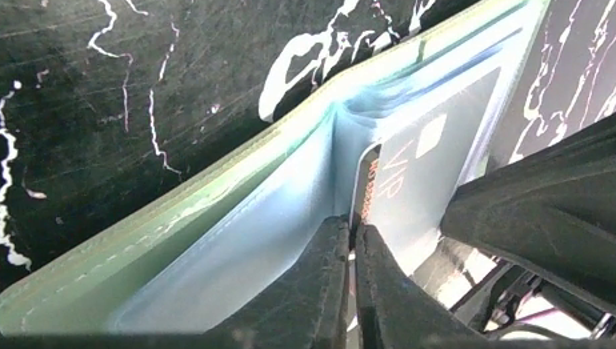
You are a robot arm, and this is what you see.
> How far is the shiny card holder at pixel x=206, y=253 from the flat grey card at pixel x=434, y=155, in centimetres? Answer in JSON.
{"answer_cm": 7.1}
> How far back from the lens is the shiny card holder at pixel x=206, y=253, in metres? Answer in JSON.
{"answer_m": 0.125}
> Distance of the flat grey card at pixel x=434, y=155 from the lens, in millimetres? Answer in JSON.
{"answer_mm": 161}
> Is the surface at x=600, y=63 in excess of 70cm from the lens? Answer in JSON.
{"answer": false}
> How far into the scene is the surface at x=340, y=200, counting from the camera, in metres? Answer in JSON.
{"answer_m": 0.148}
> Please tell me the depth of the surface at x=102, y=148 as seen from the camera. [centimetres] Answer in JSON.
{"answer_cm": 9.6}
